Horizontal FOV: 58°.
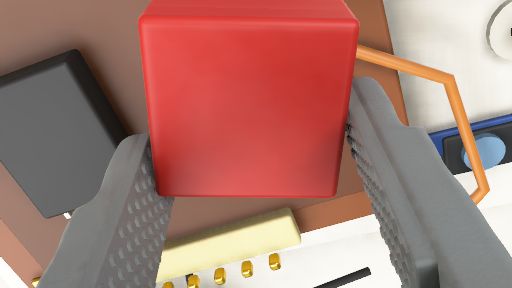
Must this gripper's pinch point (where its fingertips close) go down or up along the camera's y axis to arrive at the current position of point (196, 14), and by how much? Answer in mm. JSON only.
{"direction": "up", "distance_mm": 23}

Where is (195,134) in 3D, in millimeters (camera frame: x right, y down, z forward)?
(-15, -2, 116)

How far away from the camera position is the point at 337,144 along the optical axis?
4.64 inches

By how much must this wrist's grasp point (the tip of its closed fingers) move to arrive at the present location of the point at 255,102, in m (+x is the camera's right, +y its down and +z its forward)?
(0.001, -0.004, -0.035)

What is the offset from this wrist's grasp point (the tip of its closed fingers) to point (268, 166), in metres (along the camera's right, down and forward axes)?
(0.005, 0.012, -0.025)

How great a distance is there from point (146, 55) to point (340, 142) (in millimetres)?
52

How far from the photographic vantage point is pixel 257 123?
114mm

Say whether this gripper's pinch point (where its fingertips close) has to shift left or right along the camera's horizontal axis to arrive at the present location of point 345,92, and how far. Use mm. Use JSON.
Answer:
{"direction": "right", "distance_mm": 23}

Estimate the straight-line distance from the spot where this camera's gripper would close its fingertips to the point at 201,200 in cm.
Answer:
10.8

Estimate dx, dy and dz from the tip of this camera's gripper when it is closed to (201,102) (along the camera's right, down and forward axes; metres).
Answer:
(-0.012, -0.004, -0.035)

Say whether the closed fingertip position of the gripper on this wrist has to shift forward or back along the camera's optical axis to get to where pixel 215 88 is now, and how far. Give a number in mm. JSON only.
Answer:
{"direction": "back", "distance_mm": 37}

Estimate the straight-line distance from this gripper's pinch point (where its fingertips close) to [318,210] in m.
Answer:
0.12

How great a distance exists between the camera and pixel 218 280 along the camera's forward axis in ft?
0.83

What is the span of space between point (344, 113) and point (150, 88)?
0.05 meters

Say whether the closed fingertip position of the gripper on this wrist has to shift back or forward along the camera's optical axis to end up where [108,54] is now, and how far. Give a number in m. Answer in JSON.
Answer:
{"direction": "forward", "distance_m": 0.056}

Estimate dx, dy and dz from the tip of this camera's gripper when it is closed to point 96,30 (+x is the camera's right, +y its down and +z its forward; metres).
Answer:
(-0.067, -0.042, 0.050)

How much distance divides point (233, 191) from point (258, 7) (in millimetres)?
48

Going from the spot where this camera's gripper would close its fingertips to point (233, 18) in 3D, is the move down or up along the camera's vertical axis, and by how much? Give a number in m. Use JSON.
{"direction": "up", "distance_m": 0.022}

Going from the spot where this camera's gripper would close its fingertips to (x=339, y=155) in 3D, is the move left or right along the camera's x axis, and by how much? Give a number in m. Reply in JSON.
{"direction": "right", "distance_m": 0.023}

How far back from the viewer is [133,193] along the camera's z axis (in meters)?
0.11
